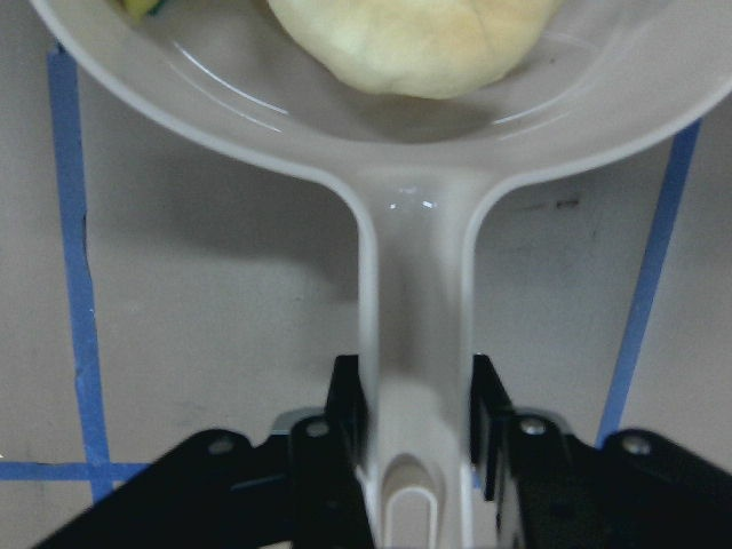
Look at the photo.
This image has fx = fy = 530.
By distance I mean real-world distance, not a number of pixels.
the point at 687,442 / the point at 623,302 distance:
3.2 inches
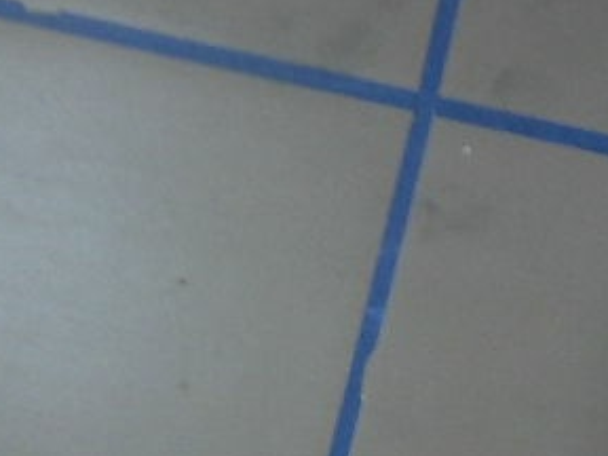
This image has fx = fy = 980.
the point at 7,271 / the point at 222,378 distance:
4.5 inches
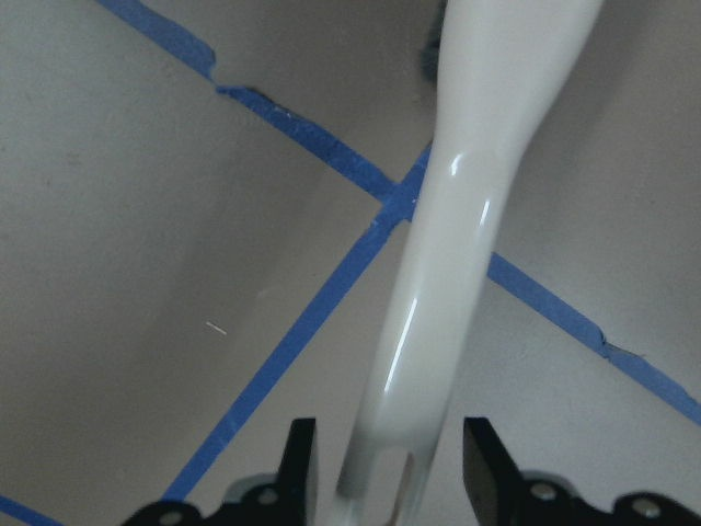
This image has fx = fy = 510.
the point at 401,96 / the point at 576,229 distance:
3.4 inches
